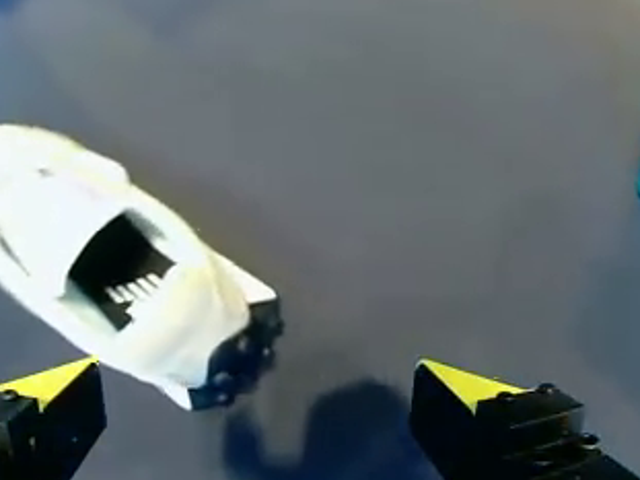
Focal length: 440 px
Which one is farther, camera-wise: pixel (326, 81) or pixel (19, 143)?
Pixel (326, 81)

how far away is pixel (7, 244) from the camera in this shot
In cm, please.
Approximately 19.5cm

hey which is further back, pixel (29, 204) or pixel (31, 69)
Pixel (31, 69)

